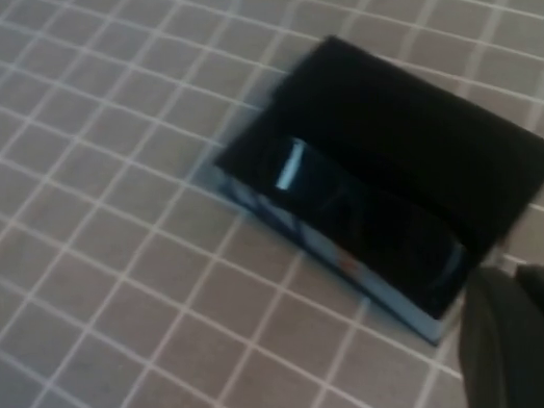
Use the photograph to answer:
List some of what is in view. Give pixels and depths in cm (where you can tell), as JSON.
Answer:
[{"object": "case", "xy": [422, 145], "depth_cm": 37.5}, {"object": "glasses", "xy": [360, 211]}]

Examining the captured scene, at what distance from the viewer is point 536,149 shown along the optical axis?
362mm

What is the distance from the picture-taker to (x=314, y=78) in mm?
414

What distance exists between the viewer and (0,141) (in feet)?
1.566

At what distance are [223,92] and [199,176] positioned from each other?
0.076m

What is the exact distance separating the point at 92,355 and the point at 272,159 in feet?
0.525

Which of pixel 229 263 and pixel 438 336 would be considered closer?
pixel 438 336

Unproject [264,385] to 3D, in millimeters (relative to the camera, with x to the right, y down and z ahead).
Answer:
(-4, 102, 356)

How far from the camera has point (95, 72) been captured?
50.0 cm

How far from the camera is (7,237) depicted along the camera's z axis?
433 millimetres

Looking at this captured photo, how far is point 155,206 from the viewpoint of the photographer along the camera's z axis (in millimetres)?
428

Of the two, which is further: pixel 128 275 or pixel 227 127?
pixel 227 127

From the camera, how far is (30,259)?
0.421m

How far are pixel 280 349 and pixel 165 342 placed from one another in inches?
2.72

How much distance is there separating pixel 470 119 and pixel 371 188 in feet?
0.245

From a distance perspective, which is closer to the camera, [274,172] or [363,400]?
[363,400]

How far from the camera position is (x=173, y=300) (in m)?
0.391

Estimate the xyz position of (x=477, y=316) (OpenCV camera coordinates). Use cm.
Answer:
(3.6, 2.0, 11.2)
